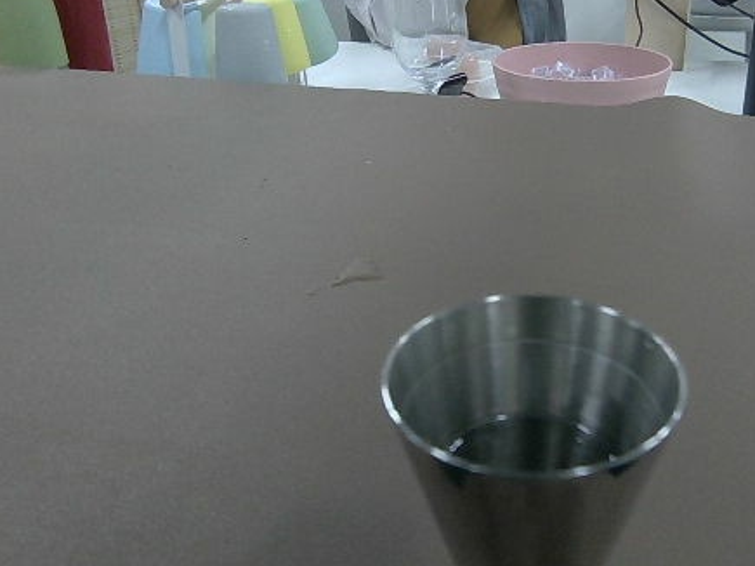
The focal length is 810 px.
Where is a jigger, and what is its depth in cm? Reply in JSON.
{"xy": [533, 405], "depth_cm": 15.1}
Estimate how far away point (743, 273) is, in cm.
40.5
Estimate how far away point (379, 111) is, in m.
0.672
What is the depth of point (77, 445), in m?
0.288
